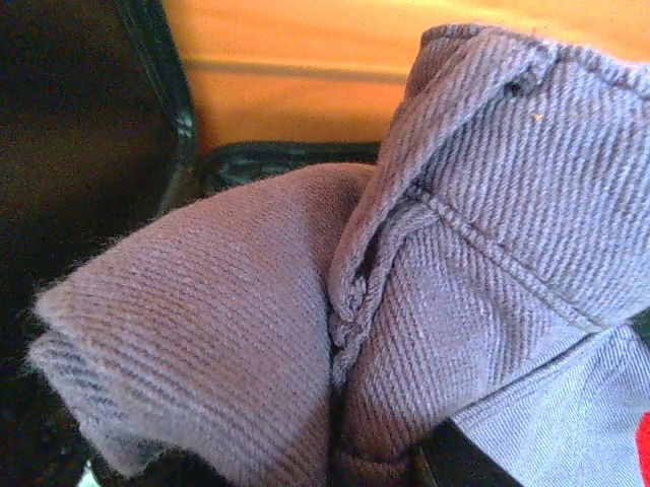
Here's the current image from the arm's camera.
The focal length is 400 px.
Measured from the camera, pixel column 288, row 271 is 7 cm away.
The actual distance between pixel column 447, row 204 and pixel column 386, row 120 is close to 41 cm.
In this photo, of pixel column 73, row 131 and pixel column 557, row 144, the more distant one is pixel column 73, row 131.
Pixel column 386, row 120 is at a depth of 46 cm.
